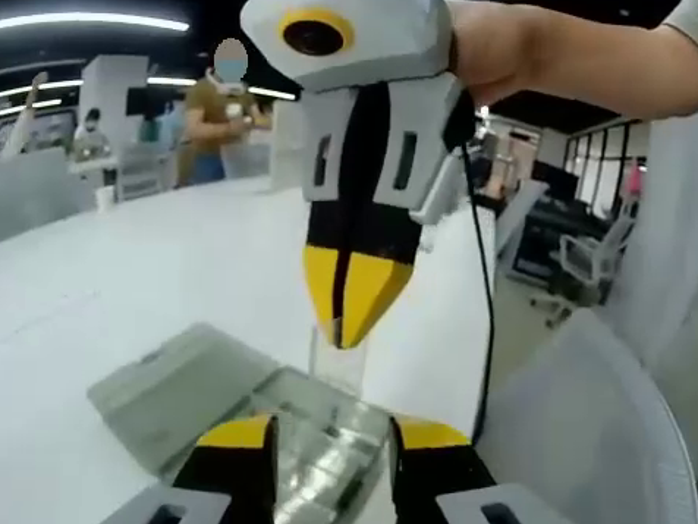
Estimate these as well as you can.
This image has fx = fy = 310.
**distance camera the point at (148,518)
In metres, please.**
The point at (148,518) sits about 0.038 m away.

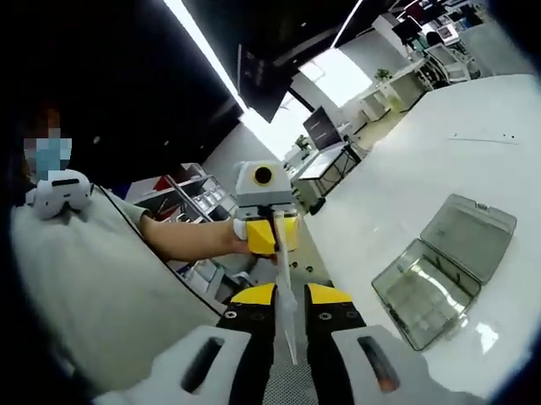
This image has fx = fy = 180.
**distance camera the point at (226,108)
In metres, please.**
The point at (226,108) sits about 3.462 m away.

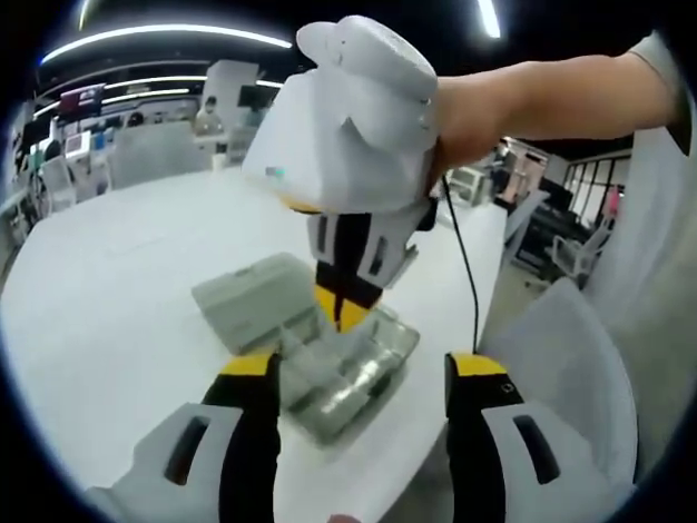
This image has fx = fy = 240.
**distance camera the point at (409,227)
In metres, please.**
The point at (409,227) sits about 0.125 m away.

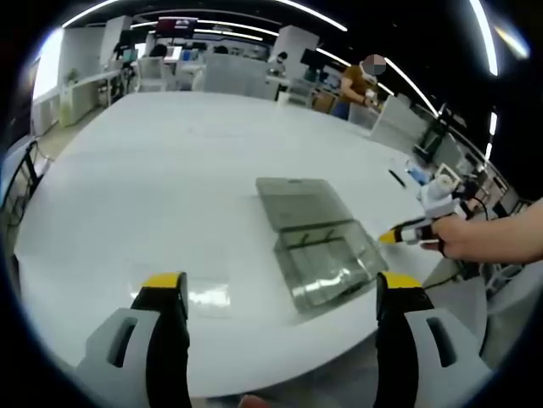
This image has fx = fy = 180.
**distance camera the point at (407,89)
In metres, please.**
The point at (407,89) sits about 3.288 m away.

